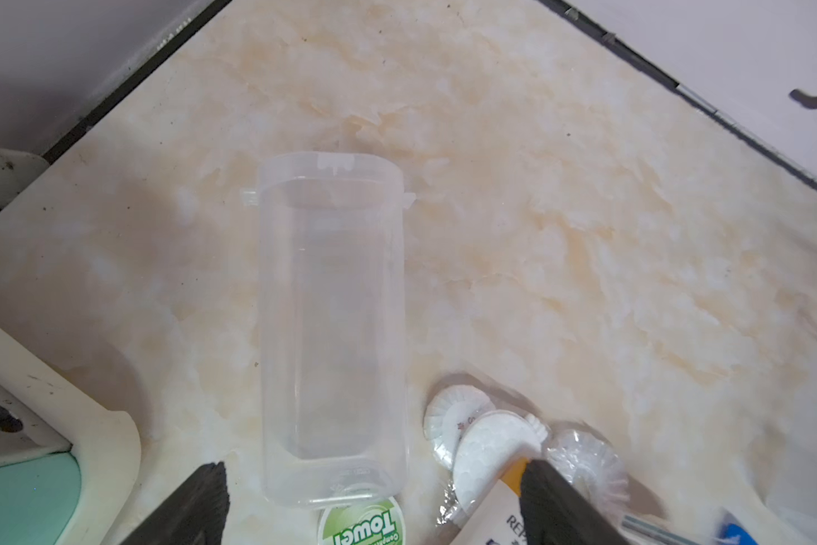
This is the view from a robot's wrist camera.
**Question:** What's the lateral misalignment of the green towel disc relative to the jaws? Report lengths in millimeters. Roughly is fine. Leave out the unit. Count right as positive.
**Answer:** -5

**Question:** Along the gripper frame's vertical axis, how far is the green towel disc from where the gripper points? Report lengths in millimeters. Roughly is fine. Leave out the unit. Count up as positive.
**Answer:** -115

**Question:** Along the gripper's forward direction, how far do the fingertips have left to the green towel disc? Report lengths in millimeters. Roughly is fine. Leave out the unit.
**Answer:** 52

